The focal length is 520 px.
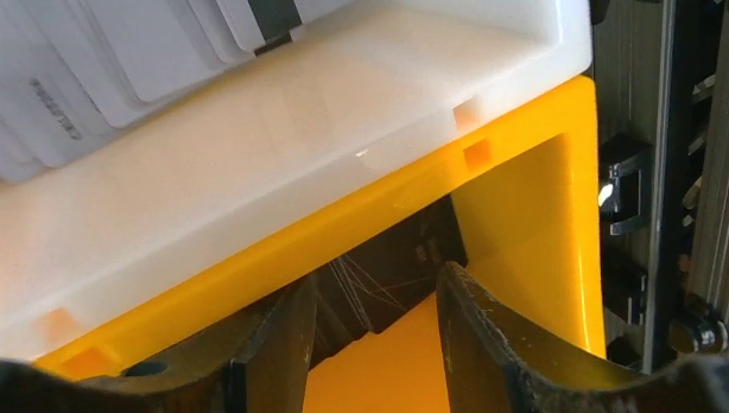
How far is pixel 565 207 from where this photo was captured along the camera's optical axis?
138 millimetres

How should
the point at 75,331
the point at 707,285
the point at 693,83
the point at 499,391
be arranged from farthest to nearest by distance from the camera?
1. the point at 707,285
2. the point at 693,83
3. the point at 75,331
4. the point at 499,391

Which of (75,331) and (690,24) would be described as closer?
(75,331)

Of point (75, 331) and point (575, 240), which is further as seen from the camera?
point (575, 240)

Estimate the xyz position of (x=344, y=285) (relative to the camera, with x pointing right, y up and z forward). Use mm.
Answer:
(-7, -31, 200)

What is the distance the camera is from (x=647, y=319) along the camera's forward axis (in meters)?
0.229

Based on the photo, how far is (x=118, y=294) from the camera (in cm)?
9.5

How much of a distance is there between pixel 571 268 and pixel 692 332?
0.088m

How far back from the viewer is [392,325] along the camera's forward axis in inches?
8.60

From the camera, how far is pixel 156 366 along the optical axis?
76mm

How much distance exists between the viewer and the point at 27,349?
9.3 cm

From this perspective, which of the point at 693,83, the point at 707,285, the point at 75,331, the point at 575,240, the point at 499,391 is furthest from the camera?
the point at 707,285

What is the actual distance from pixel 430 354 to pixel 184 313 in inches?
5.02

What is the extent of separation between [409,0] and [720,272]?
0.488 ft

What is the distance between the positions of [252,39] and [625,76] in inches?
5.16

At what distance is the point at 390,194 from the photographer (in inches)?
4.22

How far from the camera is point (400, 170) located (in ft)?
0.354

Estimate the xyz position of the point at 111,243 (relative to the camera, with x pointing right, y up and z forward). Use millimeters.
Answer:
(-49, -7, 101)

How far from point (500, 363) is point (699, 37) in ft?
0.483

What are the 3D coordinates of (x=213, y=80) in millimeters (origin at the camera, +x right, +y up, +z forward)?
(-45, 38, 154)

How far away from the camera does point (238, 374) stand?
0.072 meters

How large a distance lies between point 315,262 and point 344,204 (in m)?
0.014

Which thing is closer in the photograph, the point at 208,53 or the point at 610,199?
the point at 208,53
